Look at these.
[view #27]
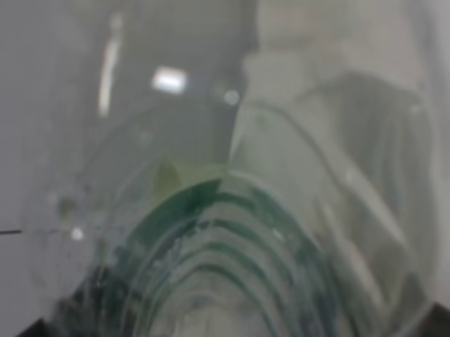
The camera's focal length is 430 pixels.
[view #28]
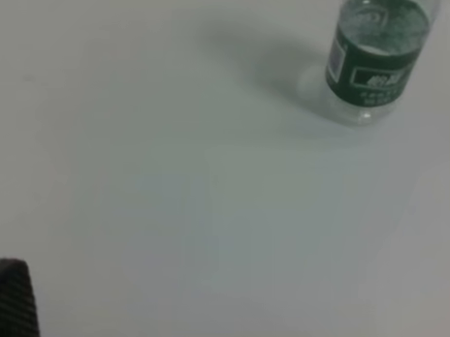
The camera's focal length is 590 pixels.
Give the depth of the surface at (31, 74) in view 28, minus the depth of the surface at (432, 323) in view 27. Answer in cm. 33.5cm
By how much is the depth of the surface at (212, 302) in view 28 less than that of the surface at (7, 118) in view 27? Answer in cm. 5.4cm
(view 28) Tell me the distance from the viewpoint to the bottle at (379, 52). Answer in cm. 33.4cm
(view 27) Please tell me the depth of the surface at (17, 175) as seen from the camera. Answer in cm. 37.9cm
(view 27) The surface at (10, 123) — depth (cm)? 37.5cm
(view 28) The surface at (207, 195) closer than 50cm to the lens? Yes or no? yes
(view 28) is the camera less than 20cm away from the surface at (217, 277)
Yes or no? no
